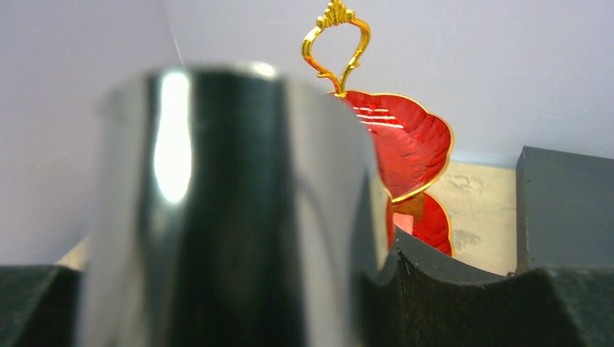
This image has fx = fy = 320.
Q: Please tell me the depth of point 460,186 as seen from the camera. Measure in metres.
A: roughly 0.540 metres
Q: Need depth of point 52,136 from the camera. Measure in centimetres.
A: roughly 49.7 centimetres
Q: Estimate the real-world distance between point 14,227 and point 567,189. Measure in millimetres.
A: roughly 819 millimetres
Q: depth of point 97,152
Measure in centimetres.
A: roughly 56.9 centimetres
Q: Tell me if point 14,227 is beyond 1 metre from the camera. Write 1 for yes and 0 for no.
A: 0
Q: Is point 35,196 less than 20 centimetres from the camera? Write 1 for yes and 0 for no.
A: 0
